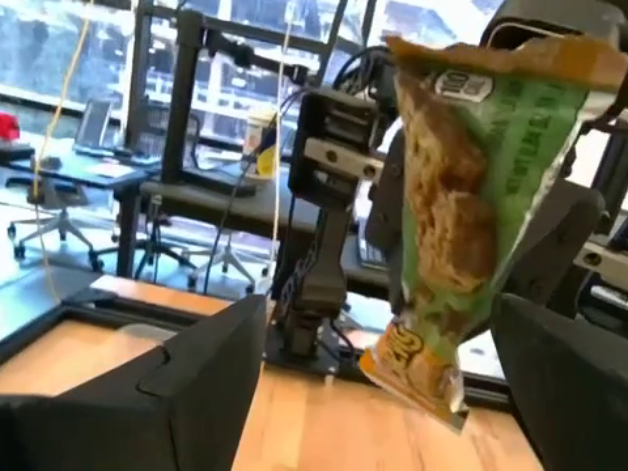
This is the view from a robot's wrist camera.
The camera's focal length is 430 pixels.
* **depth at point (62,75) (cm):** 315.1
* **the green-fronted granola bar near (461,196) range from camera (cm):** 9.5
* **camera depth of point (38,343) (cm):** 58.4
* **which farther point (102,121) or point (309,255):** point (102,121)
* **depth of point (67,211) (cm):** 283.2
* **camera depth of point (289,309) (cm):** 63.0
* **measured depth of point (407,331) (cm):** 13.0
